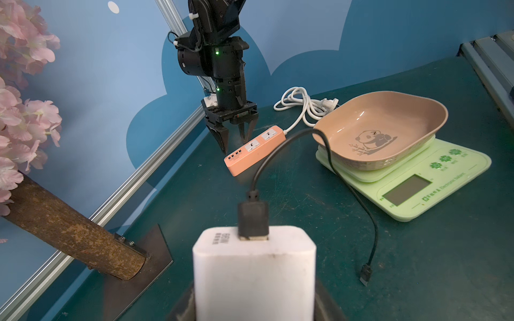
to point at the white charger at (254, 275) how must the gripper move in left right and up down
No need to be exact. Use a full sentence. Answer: To point right at the white charger at (254, 275), I need to shift 0 centimeters to the right and 3 centimeters up.
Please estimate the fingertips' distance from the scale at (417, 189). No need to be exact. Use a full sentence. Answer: The scale at (417, 189) sits 24 centimeters from the gripper's fingertips.
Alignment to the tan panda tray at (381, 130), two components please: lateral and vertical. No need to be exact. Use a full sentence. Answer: Getting the TCP in line with the tan panda tray at (381, 130) takes 20 centimeters to the right and 2 centimeters up.
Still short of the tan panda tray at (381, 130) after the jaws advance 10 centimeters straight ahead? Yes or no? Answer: yes
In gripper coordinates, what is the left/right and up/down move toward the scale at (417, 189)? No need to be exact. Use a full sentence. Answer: Aligning the claw with the scale at (417, 189) in the gripper frame takes 20 centimeters to the right and 3 centimeters down.
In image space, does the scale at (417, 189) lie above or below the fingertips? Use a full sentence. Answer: The scale at (417, 189) appears above the fingertips in the photo.
